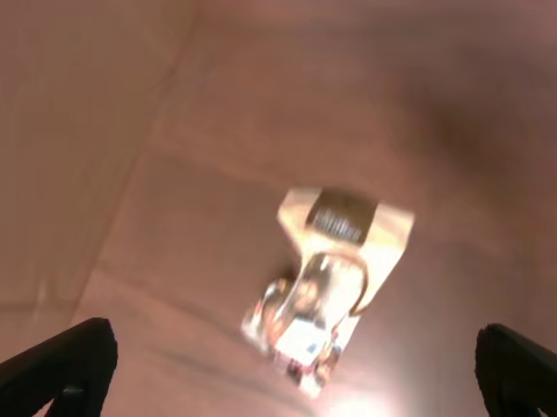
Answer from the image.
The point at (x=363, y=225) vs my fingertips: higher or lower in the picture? The point at (x=363, y=225) is higher in the picture.
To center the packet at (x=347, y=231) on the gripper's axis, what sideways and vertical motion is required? Move 5.9 centimetres right and 13.5 centimetres down.
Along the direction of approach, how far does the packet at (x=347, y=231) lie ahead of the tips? The packet at (x=347, y=231): 29.8 centimetres.
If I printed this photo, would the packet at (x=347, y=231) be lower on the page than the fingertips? No.
